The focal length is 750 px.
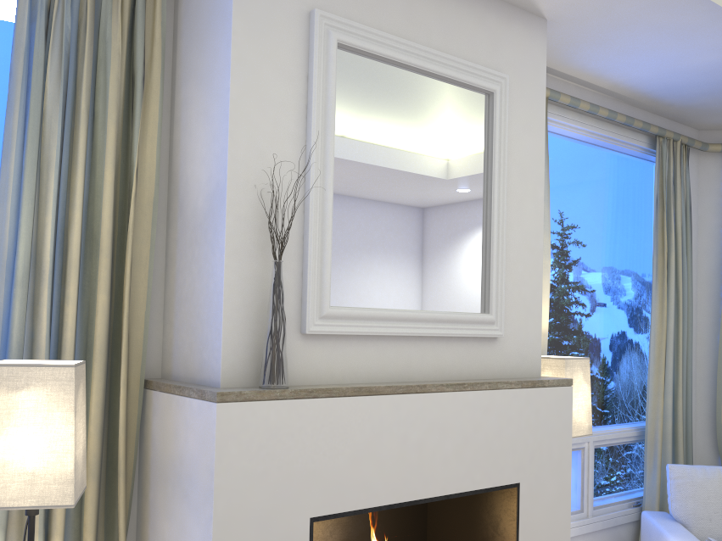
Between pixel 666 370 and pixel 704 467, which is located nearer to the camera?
pixel 704 467

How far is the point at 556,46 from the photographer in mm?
3165

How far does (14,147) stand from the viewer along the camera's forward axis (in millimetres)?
2036

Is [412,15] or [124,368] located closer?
[124,368]

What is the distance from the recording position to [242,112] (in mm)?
2072

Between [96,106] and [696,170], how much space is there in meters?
3.47

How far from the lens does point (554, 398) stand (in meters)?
2.69

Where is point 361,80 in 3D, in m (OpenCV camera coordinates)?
(0.00, -0.58, 2.32)

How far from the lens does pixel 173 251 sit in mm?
2281

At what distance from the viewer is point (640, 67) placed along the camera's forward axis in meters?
3.38

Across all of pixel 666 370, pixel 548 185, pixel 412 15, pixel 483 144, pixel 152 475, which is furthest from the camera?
pixel 666 370

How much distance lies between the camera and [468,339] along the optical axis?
2.58 m

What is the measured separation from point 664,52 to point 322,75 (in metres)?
1.74

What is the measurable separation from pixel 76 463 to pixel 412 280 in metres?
1.15

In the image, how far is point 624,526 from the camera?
3767 millimetres

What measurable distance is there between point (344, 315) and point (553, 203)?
1.79 m

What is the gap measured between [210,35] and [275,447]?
1.17 meters

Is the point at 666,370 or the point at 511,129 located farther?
the point at 666,370

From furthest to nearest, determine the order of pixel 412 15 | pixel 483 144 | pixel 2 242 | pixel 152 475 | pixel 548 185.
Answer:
pixel 548 185 > pixel 483 144 > pixel 412 15 > pixel 152 475 > pixel 2 242

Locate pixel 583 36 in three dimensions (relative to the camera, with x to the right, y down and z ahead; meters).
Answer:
(0.90, -0.94, 3.06)

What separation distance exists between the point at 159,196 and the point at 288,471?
0.93m

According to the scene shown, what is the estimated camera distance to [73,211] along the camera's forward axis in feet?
6.80

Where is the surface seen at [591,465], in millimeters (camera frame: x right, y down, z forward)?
(1130, 957, 3619)
